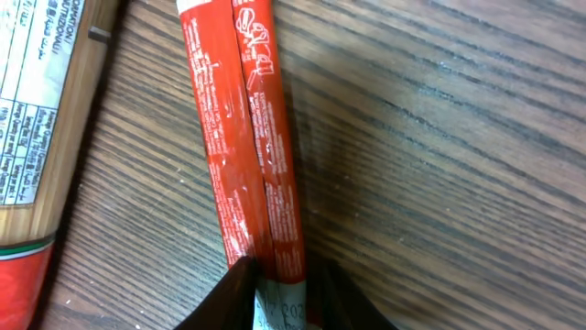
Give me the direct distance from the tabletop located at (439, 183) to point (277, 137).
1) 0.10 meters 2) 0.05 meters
2) 0.05 meters
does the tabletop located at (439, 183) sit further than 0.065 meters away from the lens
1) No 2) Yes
2) Yes
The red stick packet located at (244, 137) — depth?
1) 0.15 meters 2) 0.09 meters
2) 0.09 meters
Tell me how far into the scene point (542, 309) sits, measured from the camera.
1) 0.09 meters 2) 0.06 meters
1) 0.09 meters
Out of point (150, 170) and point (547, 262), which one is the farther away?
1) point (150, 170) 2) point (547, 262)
1) point (150, 170)
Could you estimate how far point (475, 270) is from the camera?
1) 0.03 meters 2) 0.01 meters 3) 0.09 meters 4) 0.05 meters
3) 0.09 meters
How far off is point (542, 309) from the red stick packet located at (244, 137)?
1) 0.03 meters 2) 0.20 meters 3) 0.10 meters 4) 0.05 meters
3) 0.10 meters
